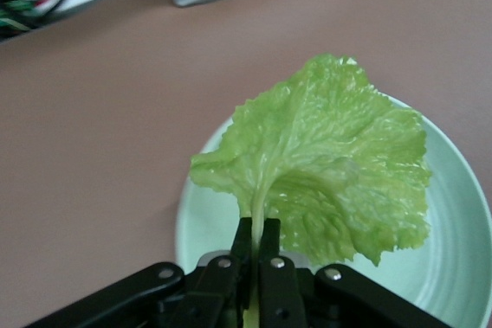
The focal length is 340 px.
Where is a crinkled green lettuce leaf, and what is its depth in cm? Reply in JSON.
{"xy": [318, 155], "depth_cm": 15.5}
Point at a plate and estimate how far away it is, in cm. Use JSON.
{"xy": [447, 276], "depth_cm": 21.4}
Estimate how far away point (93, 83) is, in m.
0.261
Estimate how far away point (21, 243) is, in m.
0.215
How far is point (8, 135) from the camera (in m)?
0.242
